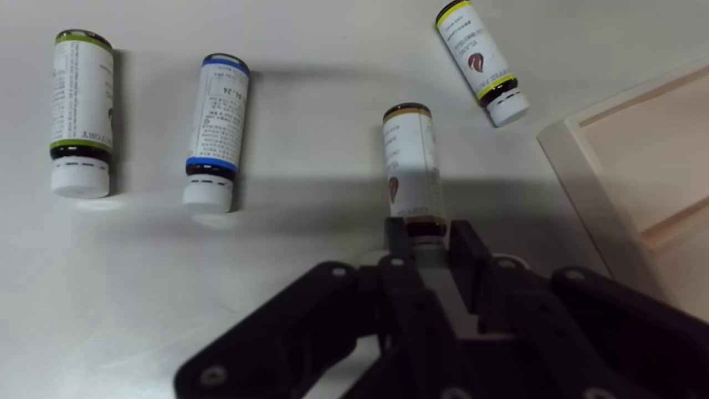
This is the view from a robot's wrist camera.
Input: Would a hand coming straight in from the left edge of the frame pass the green-banded bottle located at (82, 105)'s horizontal position before reaching the blue-banded bottle located at (217, 118)'s?
Output: yes
Input: Zoomed in at the top of this image and scrolling down, which of the orange-banded bottle located at (412, 161) or the yellow-banded bottle located at (477, 55) comes into view first?
Output: the yellow-banded bottle
Input: If the blue-banded bottle located at (217, 118) shifted slightly left in the frame, would the horizontal distance between the blue-banded bottle located at (217, 118) and the orange-banded bottle located at (412, 161) shrink?
Output: no
Input: Reading the picture as a north-up map, is the yellow-banded bottle located at (477, 55) further south than the orange-banded bottle located at (412, 161)?
Output: no
Input: With zero at the image's left edge, would a horizontal ruler reading at the yellow-banded bottle located at (477, 55) exceed one at the green-banded bottle located at (82, 105)?
Output: yes
